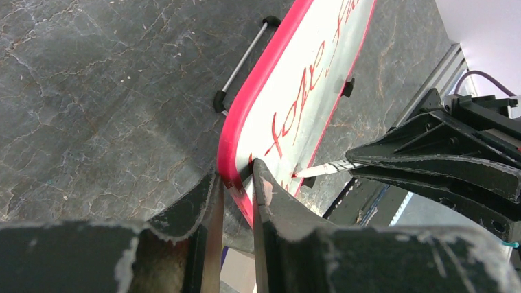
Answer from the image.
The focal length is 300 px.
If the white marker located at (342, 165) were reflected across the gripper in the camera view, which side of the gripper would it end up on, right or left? Left.
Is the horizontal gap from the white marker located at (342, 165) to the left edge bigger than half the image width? Yes.
